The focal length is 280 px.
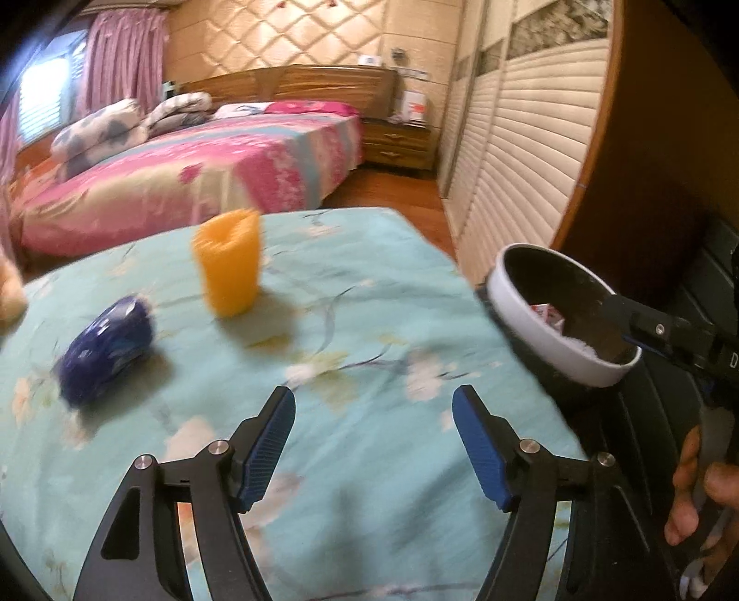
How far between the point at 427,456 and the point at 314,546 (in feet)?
0.29

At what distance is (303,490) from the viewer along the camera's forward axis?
0.468 ft

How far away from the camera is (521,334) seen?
9.01 inches

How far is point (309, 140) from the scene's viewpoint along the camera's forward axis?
90.2 cm

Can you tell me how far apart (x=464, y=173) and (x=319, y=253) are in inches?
42.64

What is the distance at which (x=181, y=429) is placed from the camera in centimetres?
15.6

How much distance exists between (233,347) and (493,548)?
0.767ft

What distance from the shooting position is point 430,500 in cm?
14.4

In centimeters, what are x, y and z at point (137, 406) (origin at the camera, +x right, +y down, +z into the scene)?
(-17.5, 6.8, 15.9)

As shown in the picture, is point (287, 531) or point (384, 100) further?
point (384, 100)

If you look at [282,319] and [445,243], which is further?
[445,243]

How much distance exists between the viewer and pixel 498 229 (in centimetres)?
74.5

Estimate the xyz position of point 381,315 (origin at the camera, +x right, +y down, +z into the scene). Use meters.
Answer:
(0.009, -0.001, 0.265)

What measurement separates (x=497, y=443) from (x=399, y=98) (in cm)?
203.1

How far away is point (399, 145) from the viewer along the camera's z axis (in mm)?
1625

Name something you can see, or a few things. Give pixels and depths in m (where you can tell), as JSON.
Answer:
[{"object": "teal floral cloth", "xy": [370, 324], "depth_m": 0.255}, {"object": "dark wooden panel", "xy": [670, 139]}, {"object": "dark blue crumpled wrapper", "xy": [106, 352]}, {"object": "pink floral bed", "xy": [194, 171], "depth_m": 0.524}]

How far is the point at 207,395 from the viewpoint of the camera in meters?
0.18

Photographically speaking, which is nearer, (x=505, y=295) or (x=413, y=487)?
(x=413, y=487)
